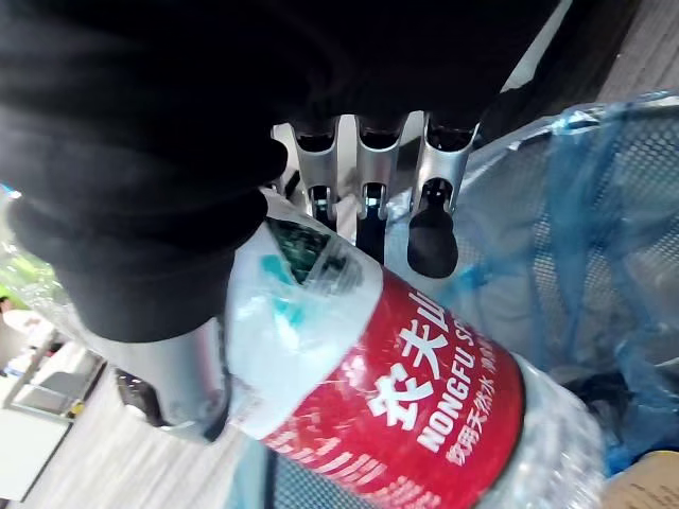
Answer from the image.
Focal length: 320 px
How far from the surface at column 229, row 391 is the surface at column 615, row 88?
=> 0.614m
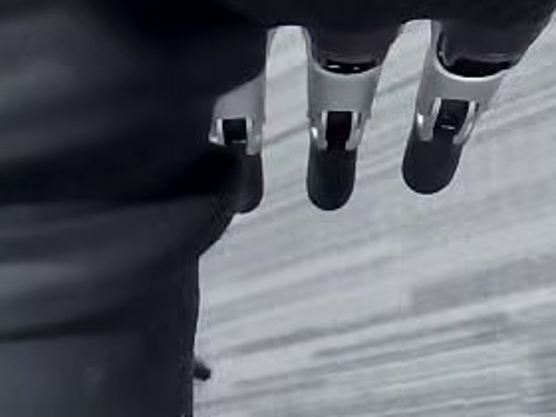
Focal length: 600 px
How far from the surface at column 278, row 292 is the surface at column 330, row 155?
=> 0.604m
